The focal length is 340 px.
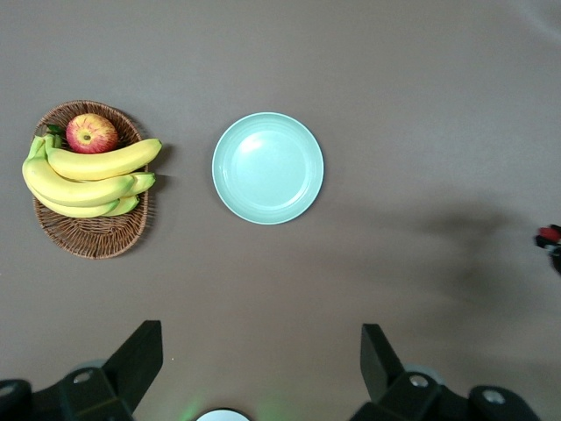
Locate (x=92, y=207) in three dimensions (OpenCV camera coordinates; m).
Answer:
(-0.314, -0.011, 0.554)

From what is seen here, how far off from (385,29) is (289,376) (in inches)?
27.44

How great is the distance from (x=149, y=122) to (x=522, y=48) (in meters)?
0.684

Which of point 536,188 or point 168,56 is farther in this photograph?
point 536,188

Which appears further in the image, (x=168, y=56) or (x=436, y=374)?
(x=436, y=374)

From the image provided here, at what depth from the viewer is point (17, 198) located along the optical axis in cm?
64.0

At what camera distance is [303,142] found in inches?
24.20

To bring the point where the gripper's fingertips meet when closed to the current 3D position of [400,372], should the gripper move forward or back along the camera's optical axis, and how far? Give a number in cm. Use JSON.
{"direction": "back", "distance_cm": 5.0}

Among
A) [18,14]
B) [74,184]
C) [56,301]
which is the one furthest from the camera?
[56,301]

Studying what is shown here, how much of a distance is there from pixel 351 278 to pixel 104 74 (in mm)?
594

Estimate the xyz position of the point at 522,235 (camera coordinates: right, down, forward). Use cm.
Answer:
(47.0, 4.2, 66.1)

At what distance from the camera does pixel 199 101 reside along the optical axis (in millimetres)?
611

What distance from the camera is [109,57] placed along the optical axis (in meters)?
0.596

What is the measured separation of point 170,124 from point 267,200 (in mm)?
224

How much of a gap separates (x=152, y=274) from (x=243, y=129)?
333 millimetres

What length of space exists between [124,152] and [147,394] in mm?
512

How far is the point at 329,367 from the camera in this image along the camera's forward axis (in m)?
0.709

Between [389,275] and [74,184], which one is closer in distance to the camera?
[74,184]

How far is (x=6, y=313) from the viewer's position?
681mm

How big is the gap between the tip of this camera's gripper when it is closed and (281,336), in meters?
0.562

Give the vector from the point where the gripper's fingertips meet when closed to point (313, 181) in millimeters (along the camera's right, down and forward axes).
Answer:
(65, -123, 457)

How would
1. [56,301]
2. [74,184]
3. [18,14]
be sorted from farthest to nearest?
[56,301]
[18,14]
[74,184]

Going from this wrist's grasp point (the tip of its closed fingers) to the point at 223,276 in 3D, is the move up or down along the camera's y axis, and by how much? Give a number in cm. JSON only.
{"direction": "down", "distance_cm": 6.1}

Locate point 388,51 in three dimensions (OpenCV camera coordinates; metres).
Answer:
(0.187, -0.289, 0.598)

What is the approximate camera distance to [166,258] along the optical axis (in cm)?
66.3

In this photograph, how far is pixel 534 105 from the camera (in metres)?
0.618

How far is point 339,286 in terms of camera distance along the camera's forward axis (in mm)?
676
